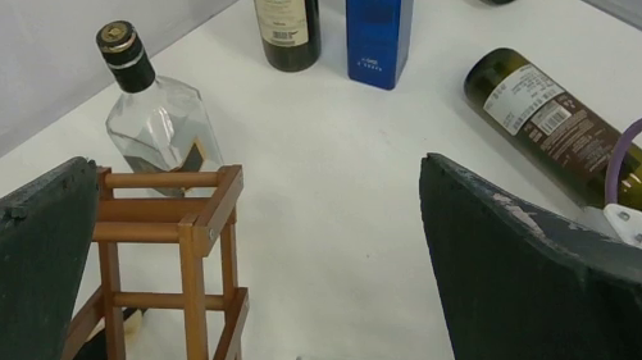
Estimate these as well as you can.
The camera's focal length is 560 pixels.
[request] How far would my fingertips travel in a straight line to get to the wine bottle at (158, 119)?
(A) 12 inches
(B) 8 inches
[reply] A
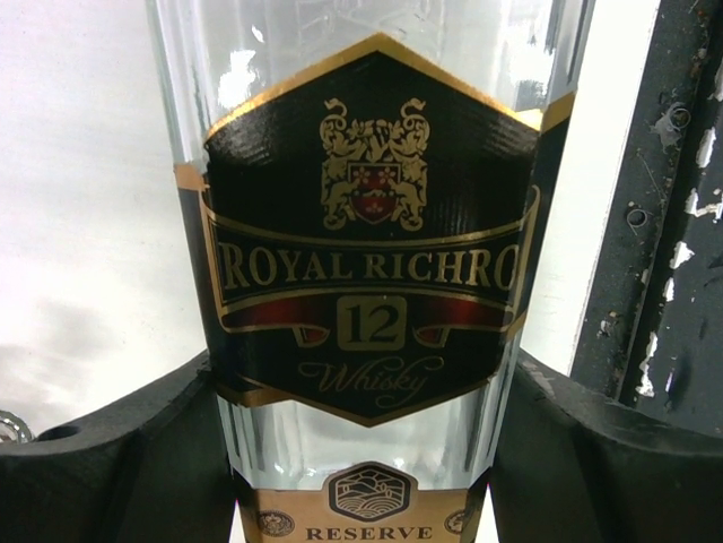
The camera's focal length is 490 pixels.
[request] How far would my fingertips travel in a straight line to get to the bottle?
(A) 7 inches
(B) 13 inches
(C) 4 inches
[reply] C
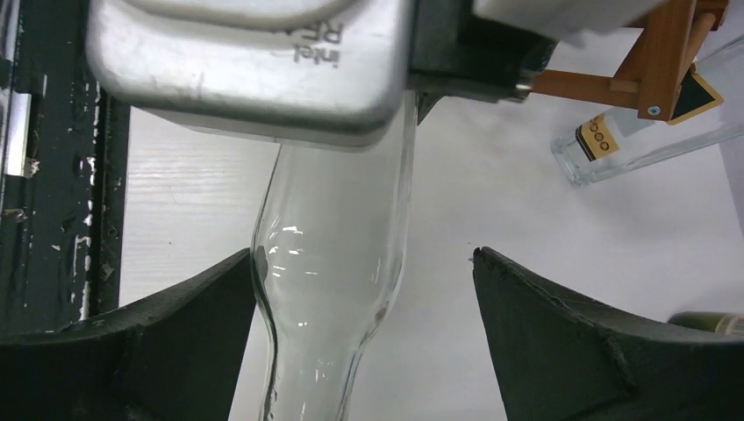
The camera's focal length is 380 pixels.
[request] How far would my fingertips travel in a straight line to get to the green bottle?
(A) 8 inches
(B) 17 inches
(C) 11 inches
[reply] B
